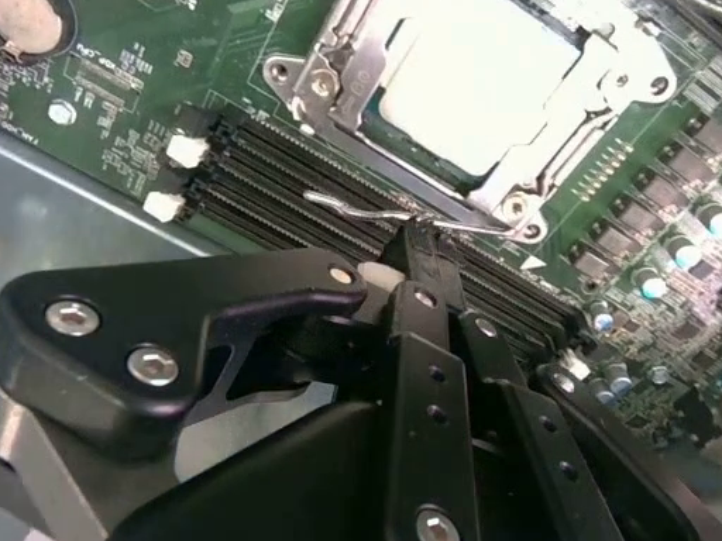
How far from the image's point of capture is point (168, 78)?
0.169 m

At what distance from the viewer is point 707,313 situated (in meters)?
0.197

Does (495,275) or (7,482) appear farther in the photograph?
(495,275)

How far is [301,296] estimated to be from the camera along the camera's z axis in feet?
0.327

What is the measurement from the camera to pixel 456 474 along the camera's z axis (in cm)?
7.1

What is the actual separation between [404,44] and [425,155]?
0.034 m

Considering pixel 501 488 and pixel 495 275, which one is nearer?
pixel 501 488

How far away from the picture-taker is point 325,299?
0.104m

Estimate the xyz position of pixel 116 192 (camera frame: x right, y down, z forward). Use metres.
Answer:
(-0.081, -0.026, 0.189)

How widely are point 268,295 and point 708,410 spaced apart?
0.189 meters

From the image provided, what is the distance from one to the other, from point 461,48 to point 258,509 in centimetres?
12.9

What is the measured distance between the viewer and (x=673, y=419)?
0.221 m

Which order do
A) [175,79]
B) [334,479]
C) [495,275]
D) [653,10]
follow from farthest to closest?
[495,275], [175,79], [653,10], [334,479]

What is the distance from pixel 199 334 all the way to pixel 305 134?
0.105 metres

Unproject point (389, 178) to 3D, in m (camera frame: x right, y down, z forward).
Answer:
(0.009, -0.029, 0.179)

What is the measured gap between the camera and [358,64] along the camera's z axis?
6.13 inches

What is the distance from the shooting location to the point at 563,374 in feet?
0.387
